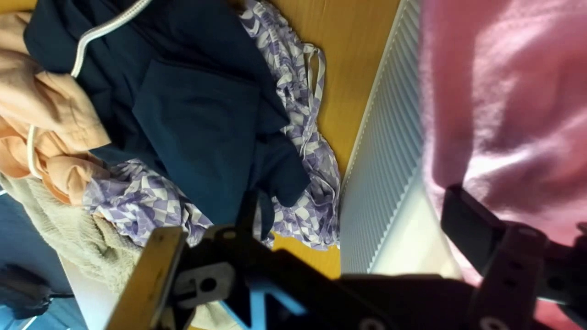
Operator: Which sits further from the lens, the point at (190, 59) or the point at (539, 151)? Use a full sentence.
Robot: Of the point at (539, 151) and the point at (190, 59), the more remote from the camera is the point at (190, 59).
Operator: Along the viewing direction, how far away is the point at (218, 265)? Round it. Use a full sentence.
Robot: By my estimate, the point at (218, 265) is 0.11 m from the camera.
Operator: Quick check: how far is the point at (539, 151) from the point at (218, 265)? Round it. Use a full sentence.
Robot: The distance from the point at (539, 151) to the point at (218, 265) is 0.13 m.
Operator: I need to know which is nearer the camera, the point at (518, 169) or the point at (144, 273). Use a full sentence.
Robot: In the comparison between the point at (518, 169) and the point at (144, 273), the closer to the camera is the point at (144, 273).
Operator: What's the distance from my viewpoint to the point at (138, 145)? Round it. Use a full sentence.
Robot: Relative to the camera, the point at (138, 145) sits at a depth of 0.32 m.
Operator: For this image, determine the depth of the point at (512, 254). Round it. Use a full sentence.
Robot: From the viewpoint of this photo, the point at (512, 254) is 0.10 m away.
